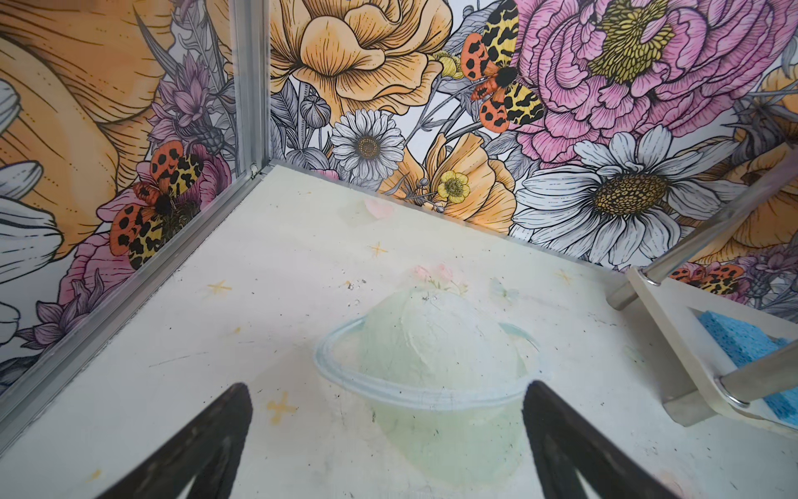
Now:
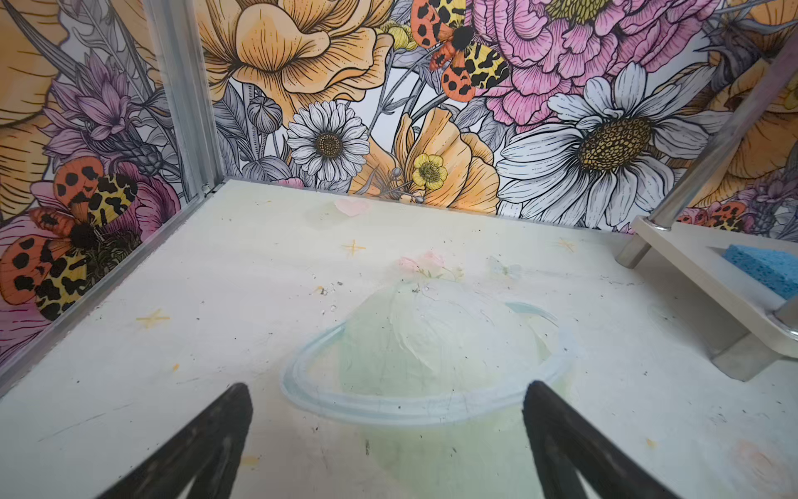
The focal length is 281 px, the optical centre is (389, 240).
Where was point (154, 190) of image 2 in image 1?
[215, 167]
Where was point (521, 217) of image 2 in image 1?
[530, 242]
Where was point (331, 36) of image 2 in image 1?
[386, 55]
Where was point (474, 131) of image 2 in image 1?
[501, 159]
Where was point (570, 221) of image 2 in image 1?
[575, 254]
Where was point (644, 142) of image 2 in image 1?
[658, 197]
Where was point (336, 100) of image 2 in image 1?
[380, 110]
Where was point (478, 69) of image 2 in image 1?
[515, 106]
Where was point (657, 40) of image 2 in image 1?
[688, 109]
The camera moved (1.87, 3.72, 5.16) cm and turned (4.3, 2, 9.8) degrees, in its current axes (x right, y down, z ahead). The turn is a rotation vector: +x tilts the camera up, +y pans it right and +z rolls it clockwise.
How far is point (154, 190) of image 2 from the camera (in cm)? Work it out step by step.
Same point in image 1: (215, 167)
Lens distortion: small
Corrected for the turn = (215, 167) rotated by (-4.3, -2, -9.8) degrees = (195, 219)
Shift in x = 195 - 154 = 41 px
Pixels from centre = 195 - 389 = -194 px
Depth = (focal length * move right - pixels from centre * move ahead) / shift = (281 * 1.87 - (-194) * 5.16) / 41 = (525.47 - (-1001.04)) / 41 = 1526.51 / 41 = 37.2 cm
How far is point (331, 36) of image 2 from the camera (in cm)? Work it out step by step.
Same point in image 1: (386, 55)
Lens distortion: small, but non-square pixels can throw off triangulation
Depth by eye: about 36.9 cm
